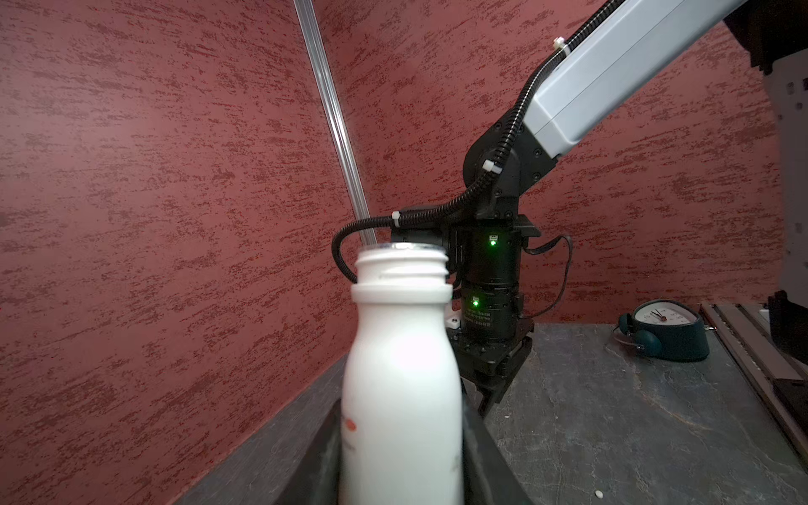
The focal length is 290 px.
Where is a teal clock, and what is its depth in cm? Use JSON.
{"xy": [664, 328], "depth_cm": 41.8}
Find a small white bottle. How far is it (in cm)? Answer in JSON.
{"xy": [402, 384], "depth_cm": 6.8}
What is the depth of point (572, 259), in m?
0.620
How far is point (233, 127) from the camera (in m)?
0.596
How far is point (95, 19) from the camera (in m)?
0.437
